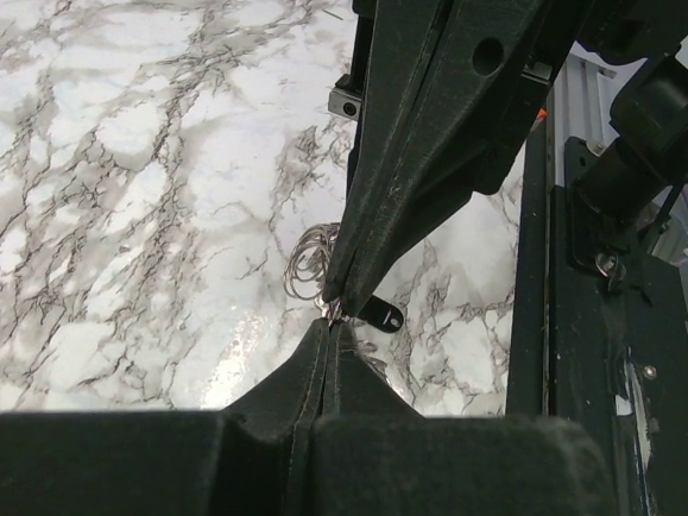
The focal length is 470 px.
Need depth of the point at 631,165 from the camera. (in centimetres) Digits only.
40.5
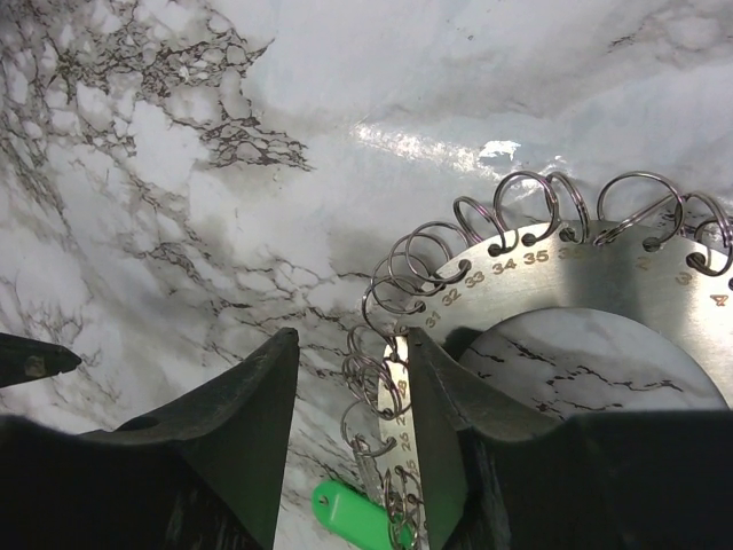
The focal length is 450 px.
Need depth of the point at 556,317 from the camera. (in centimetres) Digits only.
14.6
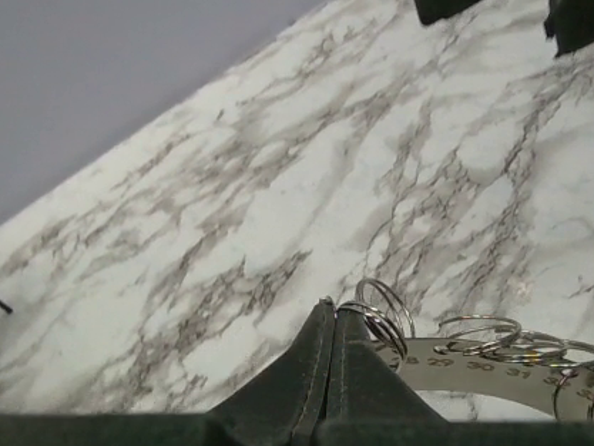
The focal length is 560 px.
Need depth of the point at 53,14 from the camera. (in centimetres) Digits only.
58.1
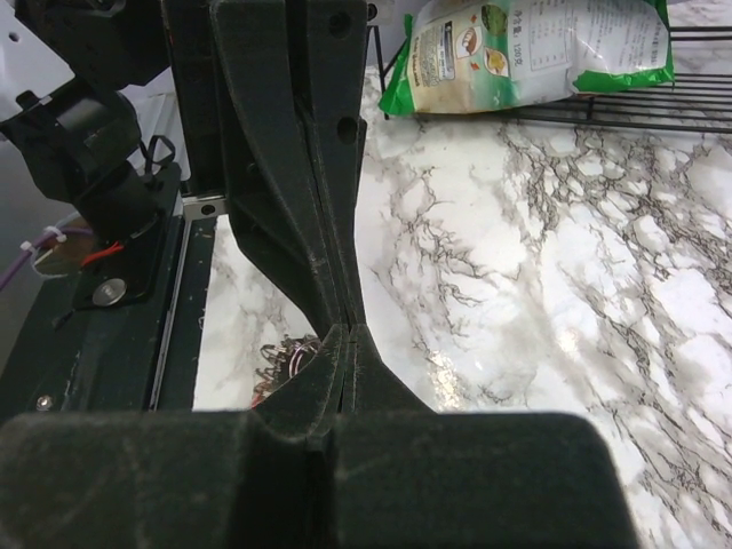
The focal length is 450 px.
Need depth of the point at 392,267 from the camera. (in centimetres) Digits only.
37.2
